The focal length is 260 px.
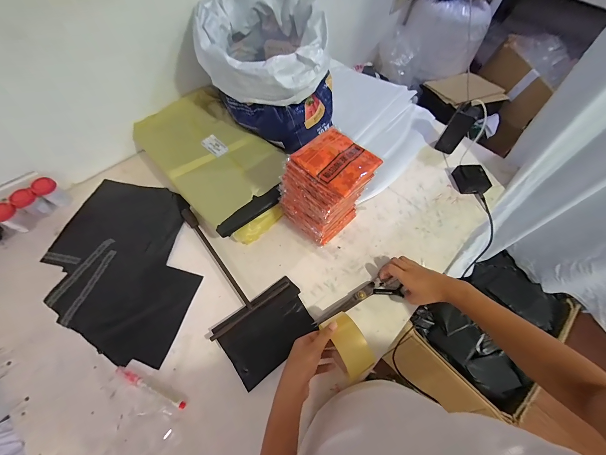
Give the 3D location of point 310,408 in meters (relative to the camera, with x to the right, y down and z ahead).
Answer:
(0.013, 0.320, 0.452)

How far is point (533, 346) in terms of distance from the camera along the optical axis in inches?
14.60

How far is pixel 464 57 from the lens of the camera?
1144 mm

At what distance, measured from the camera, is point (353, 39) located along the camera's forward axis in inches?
50.14

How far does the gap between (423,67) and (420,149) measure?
0.851 metres

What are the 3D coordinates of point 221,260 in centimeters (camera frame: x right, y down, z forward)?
(-18.2, 7.4, 57.2)

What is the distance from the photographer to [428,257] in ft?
2.000

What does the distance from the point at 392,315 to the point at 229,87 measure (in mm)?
600

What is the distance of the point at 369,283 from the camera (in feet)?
1.818

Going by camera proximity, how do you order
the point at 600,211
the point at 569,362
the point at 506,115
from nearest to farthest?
the point at 569,362
the point at 600,211
the point at 506,115

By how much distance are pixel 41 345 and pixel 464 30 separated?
1635 millimetres

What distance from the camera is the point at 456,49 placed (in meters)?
1.133

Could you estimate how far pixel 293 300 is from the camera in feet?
1.762

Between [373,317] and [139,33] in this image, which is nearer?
[373,317]

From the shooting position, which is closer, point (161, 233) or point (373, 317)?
point (373, 317)

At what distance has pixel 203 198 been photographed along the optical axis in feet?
1.912

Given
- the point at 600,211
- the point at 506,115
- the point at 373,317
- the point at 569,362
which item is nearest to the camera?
the point at 569,362

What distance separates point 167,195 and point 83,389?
0.413 m

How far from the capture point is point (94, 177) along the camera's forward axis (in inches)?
26.64

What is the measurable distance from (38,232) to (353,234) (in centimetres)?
73.3

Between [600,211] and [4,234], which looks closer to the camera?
[4,234]

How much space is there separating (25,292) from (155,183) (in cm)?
34.1

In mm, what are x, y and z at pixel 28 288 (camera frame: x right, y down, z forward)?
(-562, 126, 523)
